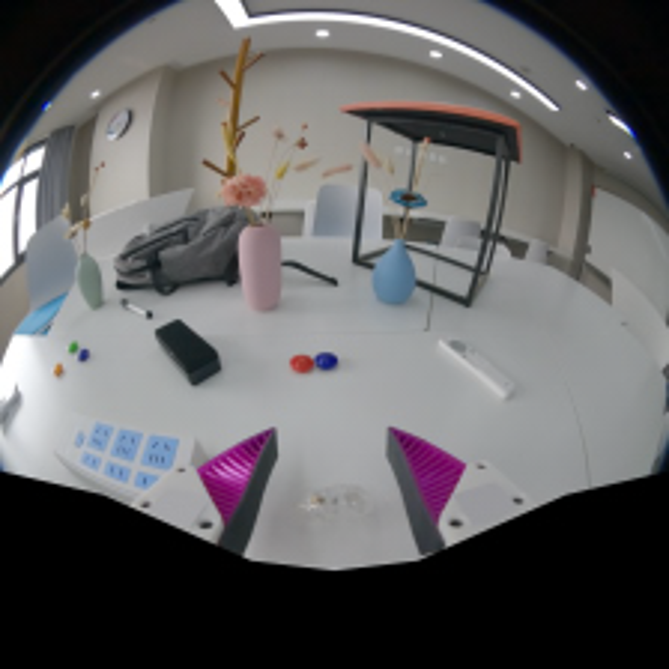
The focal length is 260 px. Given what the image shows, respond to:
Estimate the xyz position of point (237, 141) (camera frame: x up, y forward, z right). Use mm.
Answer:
(775, 783, -394)

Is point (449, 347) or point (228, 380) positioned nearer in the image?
point (228, 380)

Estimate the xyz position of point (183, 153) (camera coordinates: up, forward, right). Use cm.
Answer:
(184.8, 182.9, -155.5)

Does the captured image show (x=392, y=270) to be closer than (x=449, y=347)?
No

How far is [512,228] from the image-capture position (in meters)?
2.54

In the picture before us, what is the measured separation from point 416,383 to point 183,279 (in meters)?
0.54

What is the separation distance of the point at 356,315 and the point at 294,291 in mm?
157

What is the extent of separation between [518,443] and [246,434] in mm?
326

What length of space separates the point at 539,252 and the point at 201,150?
151.56 inches

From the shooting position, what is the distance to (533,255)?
89.04 inches

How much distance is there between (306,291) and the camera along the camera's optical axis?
558mm

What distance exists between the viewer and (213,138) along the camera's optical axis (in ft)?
5.94

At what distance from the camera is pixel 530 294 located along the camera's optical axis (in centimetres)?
71.1

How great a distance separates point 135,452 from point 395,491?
25.1 centimetres

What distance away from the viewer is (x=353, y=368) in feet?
1.17

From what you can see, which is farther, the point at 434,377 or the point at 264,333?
the point at 264,333

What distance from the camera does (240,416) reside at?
27.1cm

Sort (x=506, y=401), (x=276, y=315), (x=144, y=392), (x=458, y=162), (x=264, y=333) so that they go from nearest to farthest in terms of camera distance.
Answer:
1. (x=144, y=392)
2. (x=506, y=401)
3. (x=264, y=333)
4. (x=276, y=315)
5. (x=458, y=162)

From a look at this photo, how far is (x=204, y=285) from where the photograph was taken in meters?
0.57

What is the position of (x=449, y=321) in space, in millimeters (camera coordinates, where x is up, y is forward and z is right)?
(26, 496, 233)

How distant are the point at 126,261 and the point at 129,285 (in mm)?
71

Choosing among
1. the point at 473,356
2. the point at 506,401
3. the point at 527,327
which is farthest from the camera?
the point at 527,327

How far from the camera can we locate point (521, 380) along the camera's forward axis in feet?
1.13
